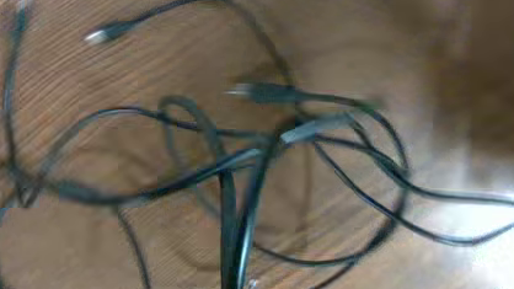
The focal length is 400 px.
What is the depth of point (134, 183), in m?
0.270
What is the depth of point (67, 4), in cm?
26.6
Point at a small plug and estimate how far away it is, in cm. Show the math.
Location: (108, 32)
Edges: (85, 40), (137, 23)
Span in pixels = sqrt((137 - 85)**2 + (40 - 23)**2) = 55 px
True span ~ 3.6 cm
Distance from the camera = focal length * true span / span in pixels = 400 * 3.6 / 55 = 26.2 cm
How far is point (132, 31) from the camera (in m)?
0.267
